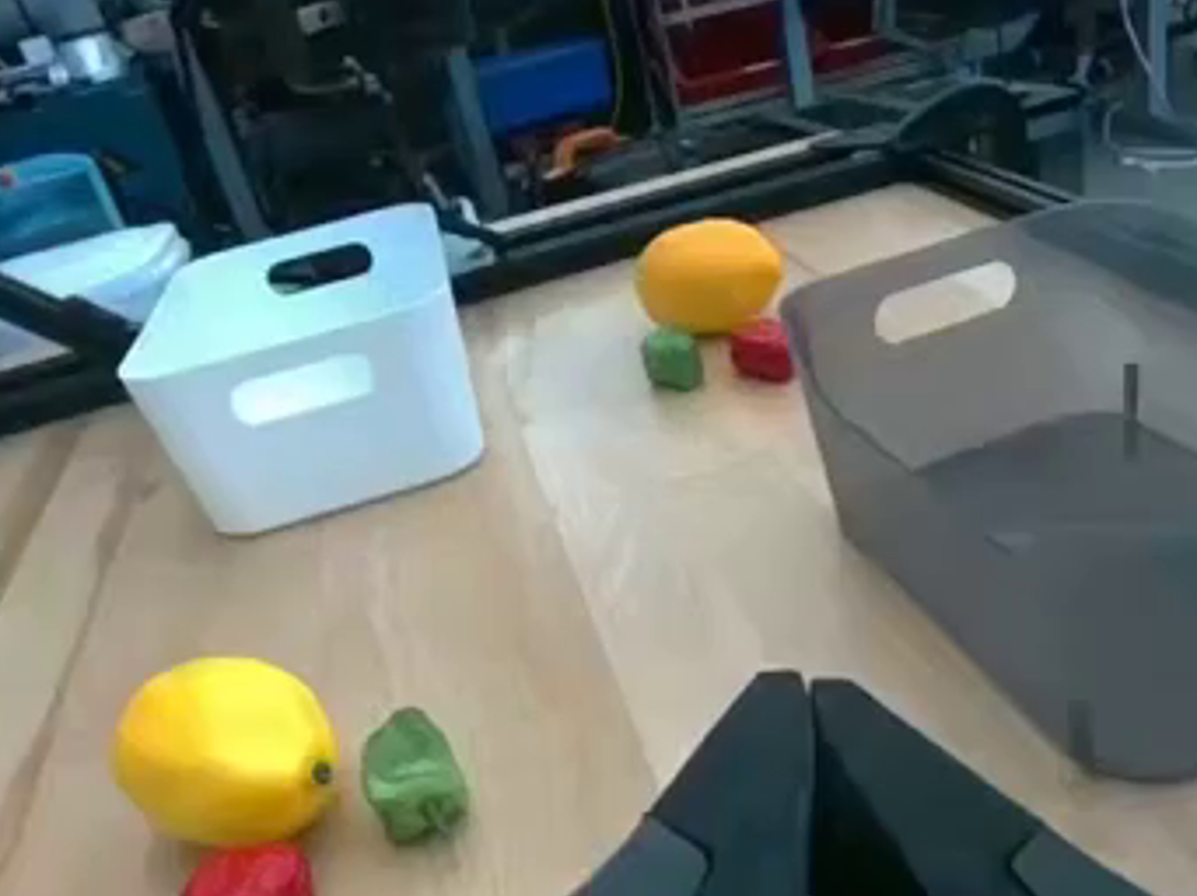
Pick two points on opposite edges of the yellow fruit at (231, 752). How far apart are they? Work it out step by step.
Real size: about 6.0 cm
Endpoints: (113, 752), (334, 752)
Size in the image = 334 - 113 = 221 px
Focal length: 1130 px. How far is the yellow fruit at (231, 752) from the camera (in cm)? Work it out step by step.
Depth = focal length * real size / size in the image = 1130 * 6.0 / 221 = 30.7 cm
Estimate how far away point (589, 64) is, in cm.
453.6
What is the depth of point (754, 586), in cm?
38.7
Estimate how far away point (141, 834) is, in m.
0.334
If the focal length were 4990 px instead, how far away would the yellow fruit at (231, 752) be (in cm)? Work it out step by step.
Depth = focal length * real size / size in the image = 4990 * 6.0 / 221 = 135.5 cm
